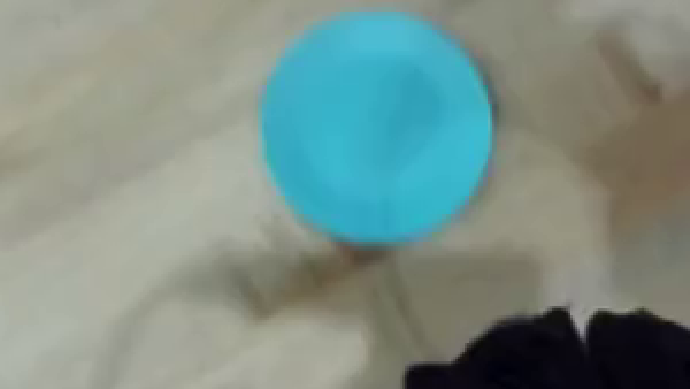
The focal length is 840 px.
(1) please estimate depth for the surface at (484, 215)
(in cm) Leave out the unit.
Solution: 42.0
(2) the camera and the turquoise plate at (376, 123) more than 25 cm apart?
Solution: yes
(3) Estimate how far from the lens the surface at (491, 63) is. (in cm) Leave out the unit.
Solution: 43.3
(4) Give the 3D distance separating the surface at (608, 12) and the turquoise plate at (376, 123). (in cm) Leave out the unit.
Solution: 13.5
